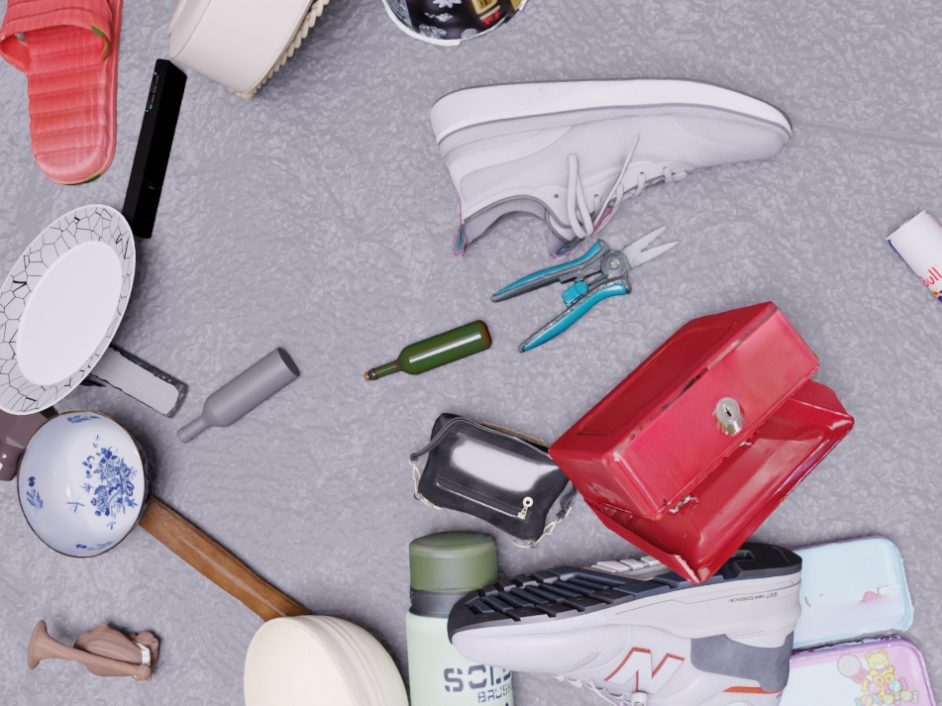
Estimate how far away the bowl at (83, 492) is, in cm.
72.4
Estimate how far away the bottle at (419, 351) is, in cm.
72.1
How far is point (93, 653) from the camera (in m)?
0.718
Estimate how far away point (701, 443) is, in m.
0.551
